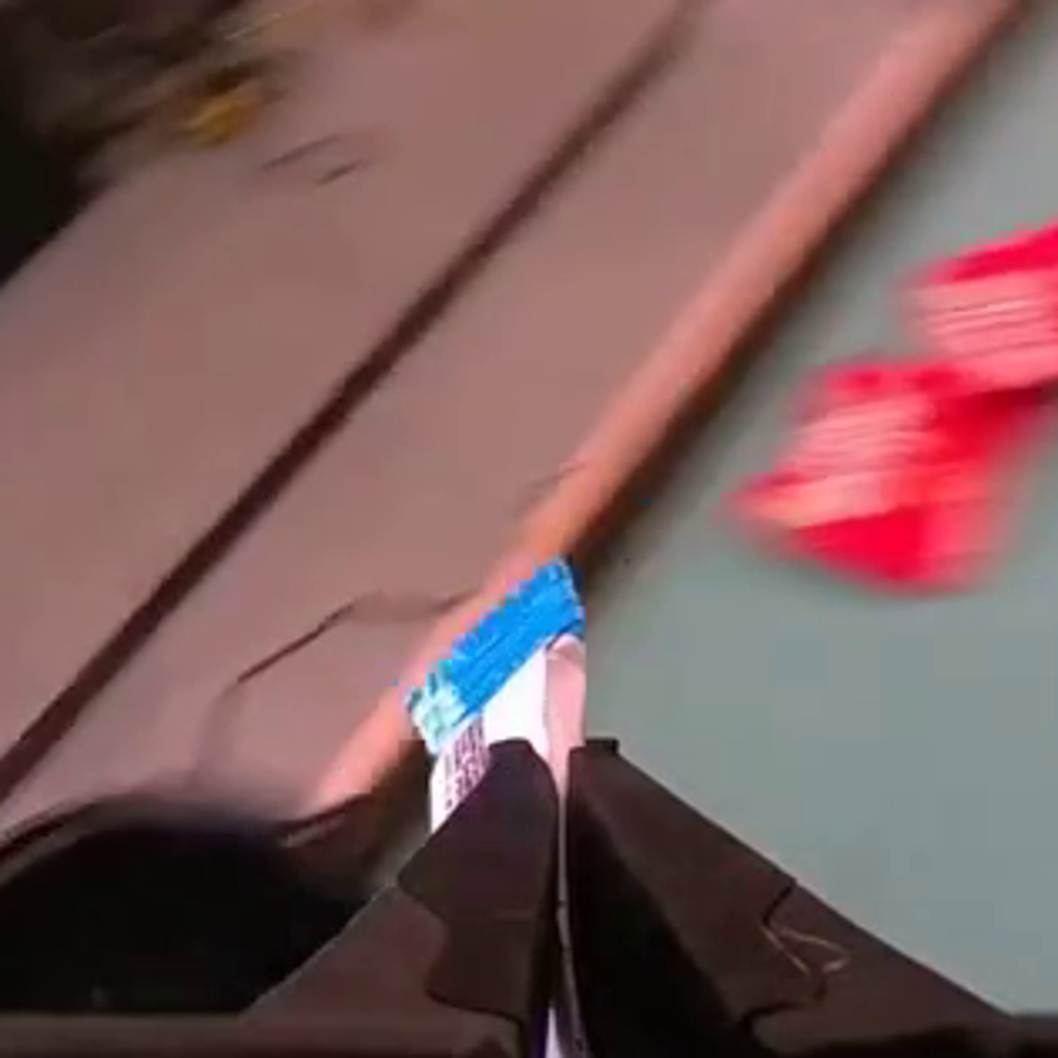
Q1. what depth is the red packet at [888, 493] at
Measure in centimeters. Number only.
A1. 35.4

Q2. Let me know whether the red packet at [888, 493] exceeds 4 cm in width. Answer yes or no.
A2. Yes

